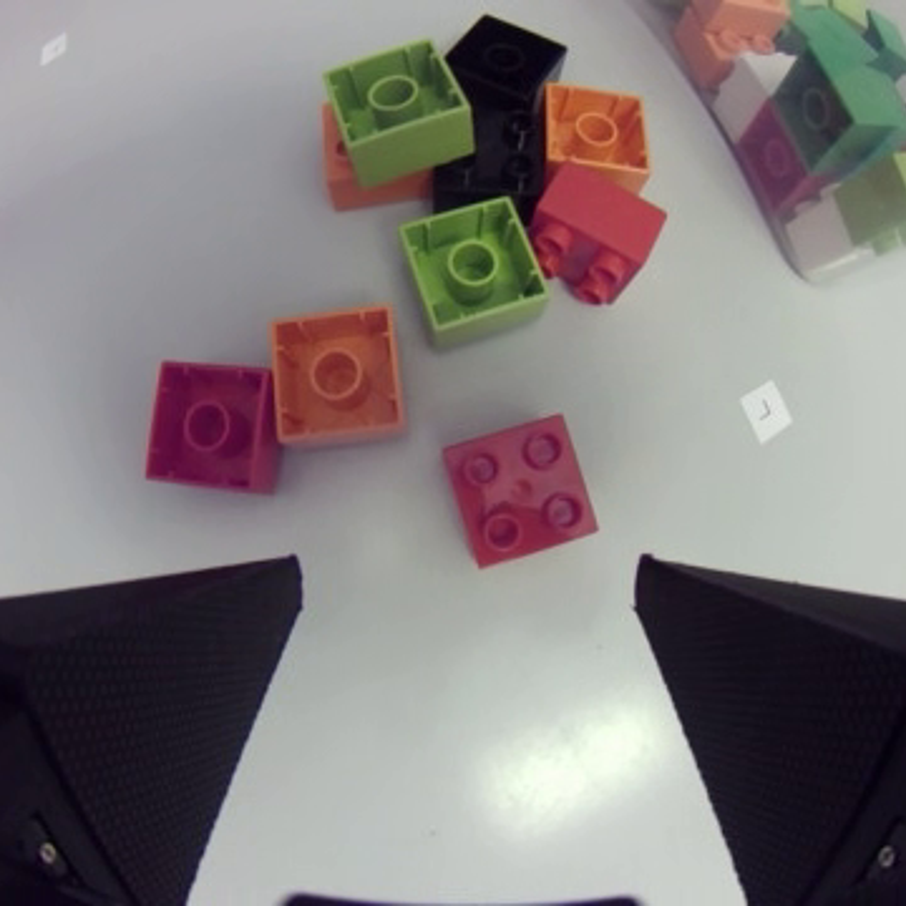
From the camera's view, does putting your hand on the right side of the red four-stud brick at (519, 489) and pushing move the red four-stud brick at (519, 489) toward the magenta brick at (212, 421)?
Yes.
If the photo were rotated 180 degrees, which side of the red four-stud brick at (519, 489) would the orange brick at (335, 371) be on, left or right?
Right.
